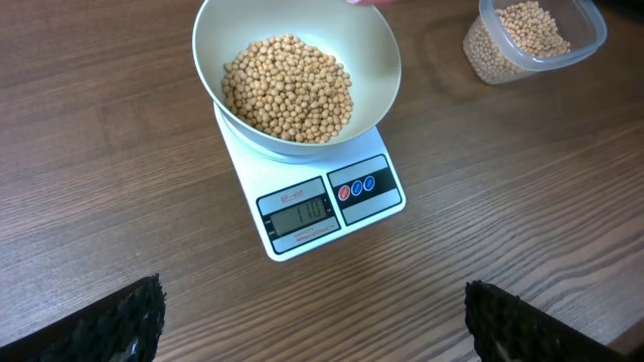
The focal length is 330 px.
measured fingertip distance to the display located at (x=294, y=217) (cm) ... 21.4
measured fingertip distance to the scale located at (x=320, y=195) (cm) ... 22.2
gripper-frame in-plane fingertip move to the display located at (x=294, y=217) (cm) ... left: 2.7 / down: 9.4
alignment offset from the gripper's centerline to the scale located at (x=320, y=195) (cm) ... left: 0.2 / down: 7.9
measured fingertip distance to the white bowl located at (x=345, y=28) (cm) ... 28.5
